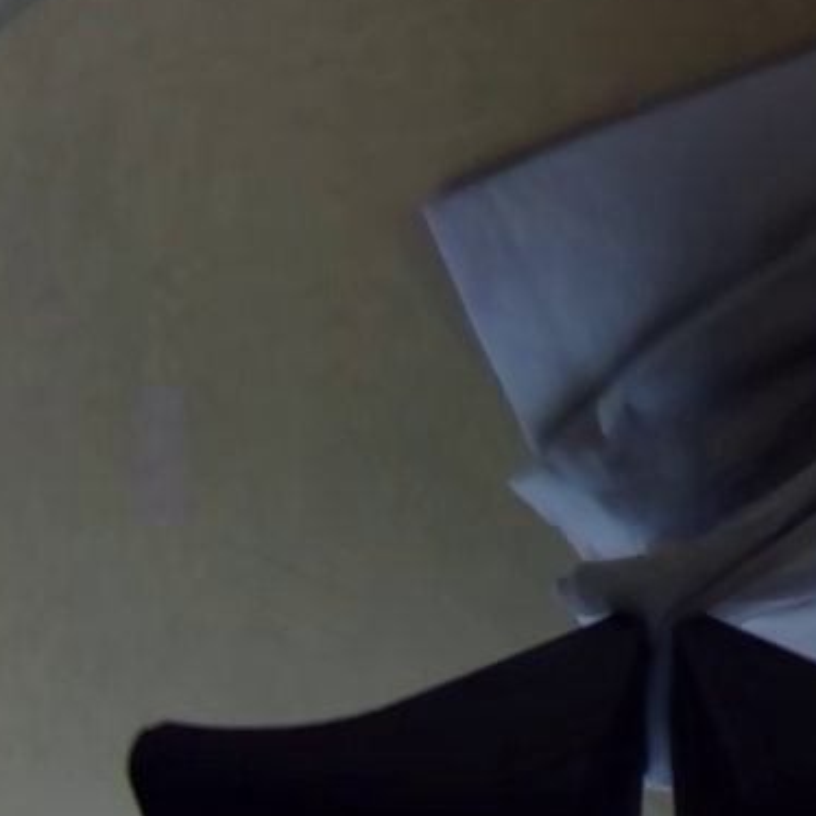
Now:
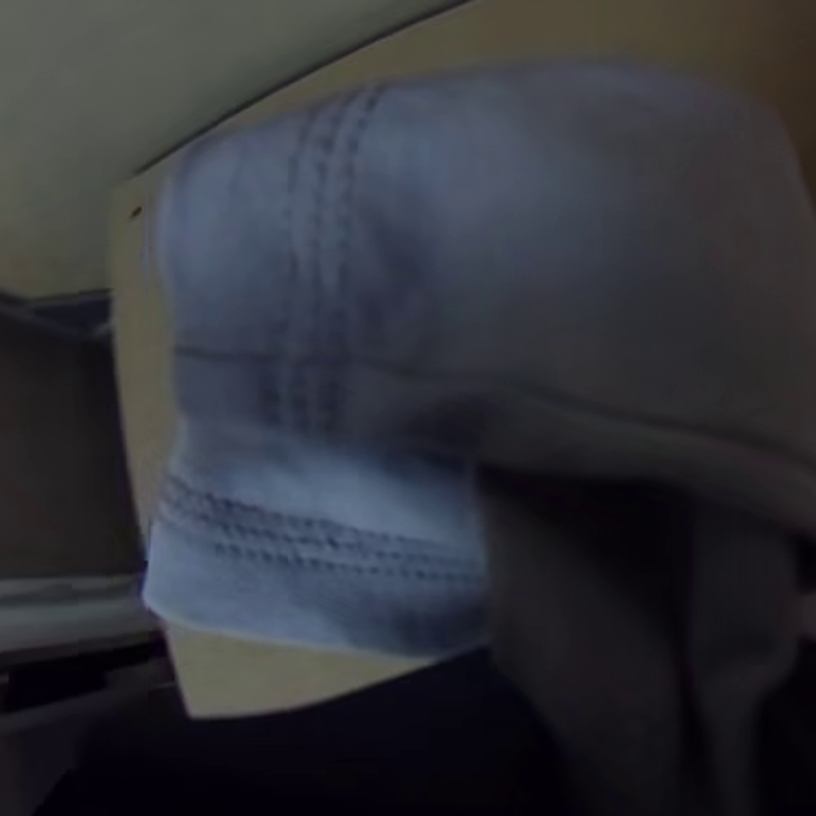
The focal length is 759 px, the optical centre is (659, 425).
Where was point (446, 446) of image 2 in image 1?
moved
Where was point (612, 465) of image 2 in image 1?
moved
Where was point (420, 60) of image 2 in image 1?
out of view
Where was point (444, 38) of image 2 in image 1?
out of view
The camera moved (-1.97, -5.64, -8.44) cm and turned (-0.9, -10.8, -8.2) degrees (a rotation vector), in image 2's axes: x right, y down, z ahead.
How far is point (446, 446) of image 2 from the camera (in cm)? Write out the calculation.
In image 1: it moved, so can't triangulate
Estimated depth ≈ 9.2 cm
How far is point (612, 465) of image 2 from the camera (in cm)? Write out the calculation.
In image 1: it moved, so can't triangulate
Estimated depth ≈ 9.3 cm
